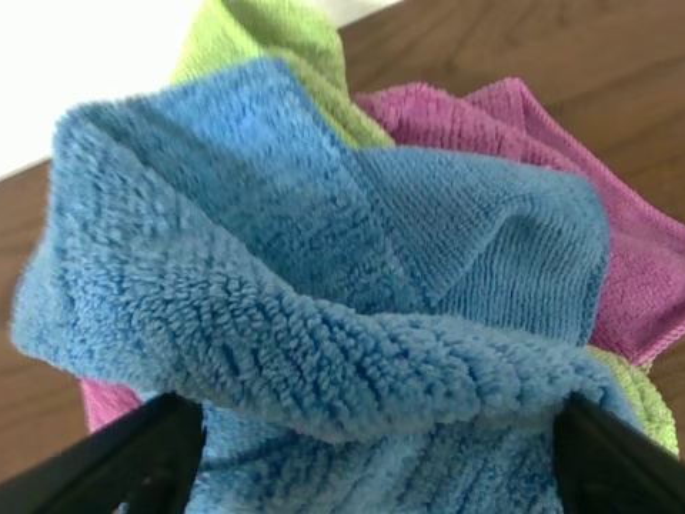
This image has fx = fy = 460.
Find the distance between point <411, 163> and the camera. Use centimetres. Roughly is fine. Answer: 13
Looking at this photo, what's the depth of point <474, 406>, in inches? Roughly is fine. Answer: 3
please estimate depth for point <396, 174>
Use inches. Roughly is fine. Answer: 5
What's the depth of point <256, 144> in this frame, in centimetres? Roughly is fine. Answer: 13
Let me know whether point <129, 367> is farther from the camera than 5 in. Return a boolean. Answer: false
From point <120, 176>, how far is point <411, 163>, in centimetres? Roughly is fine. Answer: 7
